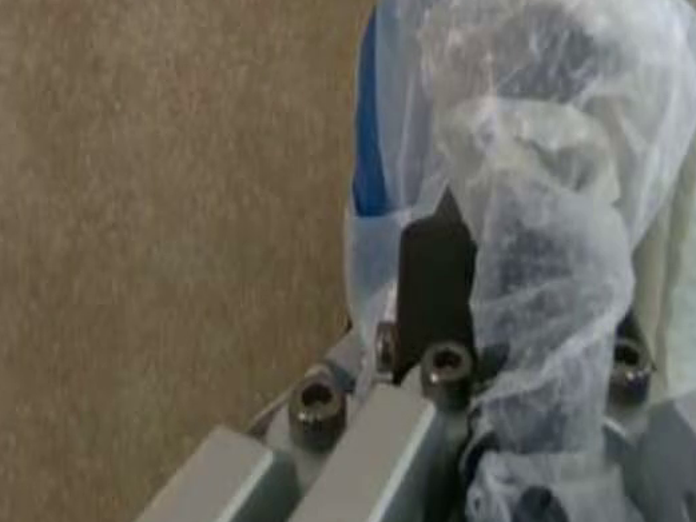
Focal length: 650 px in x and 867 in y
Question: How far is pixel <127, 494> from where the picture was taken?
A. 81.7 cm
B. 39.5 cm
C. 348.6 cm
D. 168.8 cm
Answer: B

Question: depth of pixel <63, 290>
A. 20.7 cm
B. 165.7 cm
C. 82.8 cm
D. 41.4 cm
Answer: D

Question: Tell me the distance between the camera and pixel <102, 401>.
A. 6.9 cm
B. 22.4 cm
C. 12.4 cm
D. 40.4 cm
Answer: D

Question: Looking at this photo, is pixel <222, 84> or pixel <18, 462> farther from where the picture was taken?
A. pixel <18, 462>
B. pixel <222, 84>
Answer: B

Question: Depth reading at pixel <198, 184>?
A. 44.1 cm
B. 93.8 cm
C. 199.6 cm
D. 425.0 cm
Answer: A

